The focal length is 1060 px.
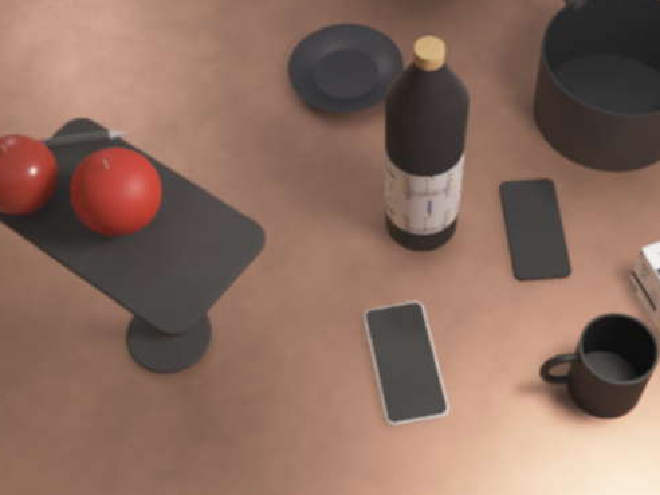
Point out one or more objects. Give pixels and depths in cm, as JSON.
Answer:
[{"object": "pen", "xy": [81, 138], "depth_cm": 106.7}, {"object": "mug", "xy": [612, 357], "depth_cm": 119.3}, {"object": "bottle", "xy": [424, 149], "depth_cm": 110.8}]

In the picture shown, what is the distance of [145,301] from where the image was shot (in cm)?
97.7

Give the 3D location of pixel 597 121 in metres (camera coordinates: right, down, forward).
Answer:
(0.315, -0.149, 1.253)

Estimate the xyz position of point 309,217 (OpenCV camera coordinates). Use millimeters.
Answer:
(-26, -36, 1315)

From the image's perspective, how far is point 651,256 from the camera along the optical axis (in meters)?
1.177

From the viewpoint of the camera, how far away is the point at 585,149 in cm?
130.7

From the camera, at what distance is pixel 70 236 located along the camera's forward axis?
1017 mm

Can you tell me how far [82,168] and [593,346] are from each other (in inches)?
23.22

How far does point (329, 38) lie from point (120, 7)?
0.309 metres

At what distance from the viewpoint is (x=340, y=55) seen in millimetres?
1446

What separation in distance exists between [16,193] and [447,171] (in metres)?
0.449

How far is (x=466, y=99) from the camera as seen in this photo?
1096mm

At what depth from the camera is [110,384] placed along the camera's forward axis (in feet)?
3.968

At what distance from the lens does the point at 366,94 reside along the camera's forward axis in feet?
4.608
